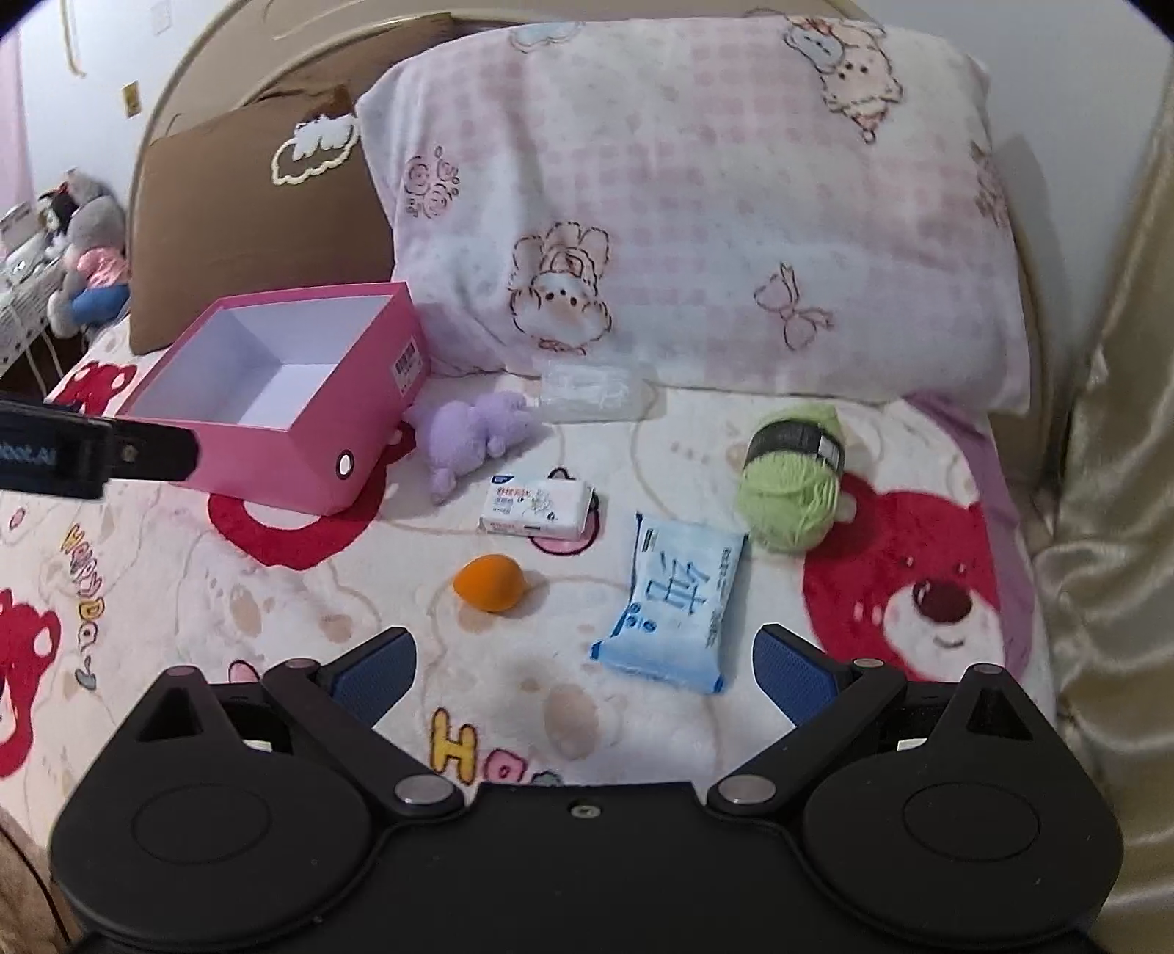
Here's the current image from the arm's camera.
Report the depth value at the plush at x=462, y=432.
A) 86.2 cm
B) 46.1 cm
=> B) 46.1 cm
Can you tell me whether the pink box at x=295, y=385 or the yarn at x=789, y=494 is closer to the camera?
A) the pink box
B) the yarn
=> B) the yarn
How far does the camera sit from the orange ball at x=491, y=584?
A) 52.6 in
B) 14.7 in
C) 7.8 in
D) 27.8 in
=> B) 14.7 in
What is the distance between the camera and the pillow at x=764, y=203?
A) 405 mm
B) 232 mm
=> A) 405 mm
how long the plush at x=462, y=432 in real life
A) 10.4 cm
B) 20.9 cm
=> A) 10.4 cm
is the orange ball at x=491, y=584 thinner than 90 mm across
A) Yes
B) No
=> A) Yes
